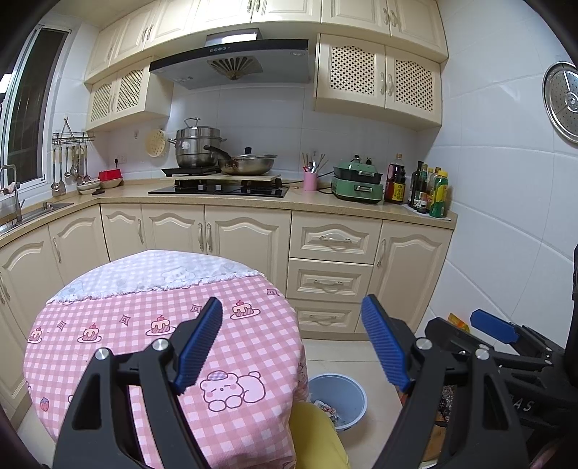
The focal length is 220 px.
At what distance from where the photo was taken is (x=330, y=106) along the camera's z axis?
113.1cm

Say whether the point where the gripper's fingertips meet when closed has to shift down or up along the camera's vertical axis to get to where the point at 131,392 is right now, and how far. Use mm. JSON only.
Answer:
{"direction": "down", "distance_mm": 159}

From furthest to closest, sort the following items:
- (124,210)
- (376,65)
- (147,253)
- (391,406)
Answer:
(124,210)
(376,65)
(391,406)
(147,253)

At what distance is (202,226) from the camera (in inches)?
39.81

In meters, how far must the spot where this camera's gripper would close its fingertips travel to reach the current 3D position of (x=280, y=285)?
0.981

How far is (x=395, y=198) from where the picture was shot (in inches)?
45.30

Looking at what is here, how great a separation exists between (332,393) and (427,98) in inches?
62.81

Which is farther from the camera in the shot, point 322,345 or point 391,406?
point 322,345

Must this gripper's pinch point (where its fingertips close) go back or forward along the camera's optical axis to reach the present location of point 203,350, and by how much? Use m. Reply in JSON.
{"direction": "back", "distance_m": 0.044}

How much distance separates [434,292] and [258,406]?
3.894 ft

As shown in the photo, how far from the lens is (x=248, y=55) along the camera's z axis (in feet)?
2.804

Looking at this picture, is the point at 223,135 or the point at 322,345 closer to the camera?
the point at 322,345

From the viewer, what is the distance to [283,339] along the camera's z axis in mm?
323

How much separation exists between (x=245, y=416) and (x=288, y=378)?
80mm

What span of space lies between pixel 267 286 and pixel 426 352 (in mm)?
415

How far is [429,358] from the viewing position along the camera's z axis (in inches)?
2.46

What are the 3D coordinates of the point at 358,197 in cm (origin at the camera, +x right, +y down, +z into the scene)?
(32.7, -21.6, 103.4)

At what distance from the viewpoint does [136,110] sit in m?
1.037

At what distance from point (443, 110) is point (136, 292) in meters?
1.586

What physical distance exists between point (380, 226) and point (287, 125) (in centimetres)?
90.9

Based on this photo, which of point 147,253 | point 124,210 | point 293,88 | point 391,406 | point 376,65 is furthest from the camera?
point 293,88

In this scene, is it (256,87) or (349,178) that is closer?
(349,178)

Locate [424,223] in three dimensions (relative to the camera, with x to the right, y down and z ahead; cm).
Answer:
(63.5, -8.8, 91.8)

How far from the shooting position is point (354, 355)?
1.112 metres

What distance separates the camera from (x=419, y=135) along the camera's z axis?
1232 millimetres

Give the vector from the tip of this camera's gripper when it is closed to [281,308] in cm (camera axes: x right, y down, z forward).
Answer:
(-1.8, 8.9, 26.6)

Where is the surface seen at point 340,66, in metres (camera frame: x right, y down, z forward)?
(0.267, -0.951, 0.908)
